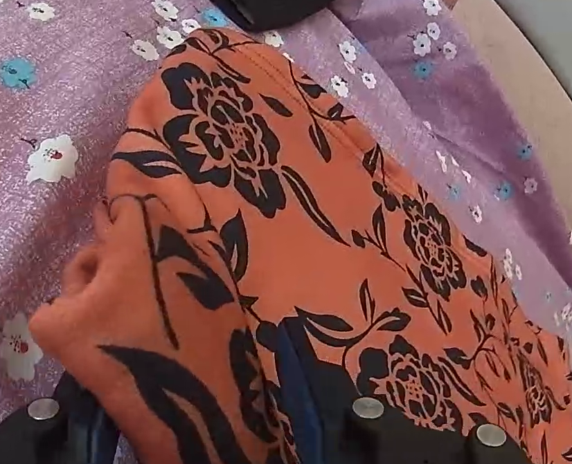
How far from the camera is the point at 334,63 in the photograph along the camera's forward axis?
1.273ft

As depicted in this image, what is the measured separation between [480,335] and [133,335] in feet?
0.879

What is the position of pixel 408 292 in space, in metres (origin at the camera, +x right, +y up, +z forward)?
(0.071, -0.034, 0.236)

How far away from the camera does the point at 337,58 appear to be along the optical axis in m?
0.400

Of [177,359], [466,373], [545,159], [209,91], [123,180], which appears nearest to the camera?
[177,359]

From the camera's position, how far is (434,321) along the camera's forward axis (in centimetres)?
24.0

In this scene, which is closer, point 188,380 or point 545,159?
point 188,380

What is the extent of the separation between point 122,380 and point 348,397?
0.157ft

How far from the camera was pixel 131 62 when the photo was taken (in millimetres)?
214

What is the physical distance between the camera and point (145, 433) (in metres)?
0.078

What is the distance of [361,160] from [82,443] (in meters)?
0.243

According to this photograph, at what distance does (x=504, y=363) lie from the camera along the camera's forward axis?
0.929 ft

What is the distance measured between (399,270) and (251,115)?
0.121 metres

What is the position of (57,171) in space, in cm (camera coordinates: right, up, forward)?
(-8.6, 2.3, 14.4)

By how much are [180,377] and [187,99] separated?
0.423 feet

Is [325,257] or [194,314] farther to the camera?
[325,257]

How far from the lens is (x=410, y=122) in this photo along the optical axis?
42.8 cm

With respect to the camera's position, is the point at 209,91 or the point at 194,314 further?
the point at 209,91

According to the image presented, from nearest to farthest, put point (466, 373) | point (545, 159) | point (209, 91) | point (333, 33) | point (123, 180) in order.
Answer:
point (123, 180), point (209, 91), point (466, 373), point (333, 33), point (545, 159)

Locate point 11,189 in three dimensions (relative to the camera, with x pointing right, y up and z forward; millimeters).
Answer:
(-98, 15, 129)

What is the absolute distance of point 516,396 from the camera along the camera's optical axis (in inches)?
10.67

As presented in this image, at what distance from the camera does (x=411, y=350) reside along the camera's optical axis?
0.206 meters
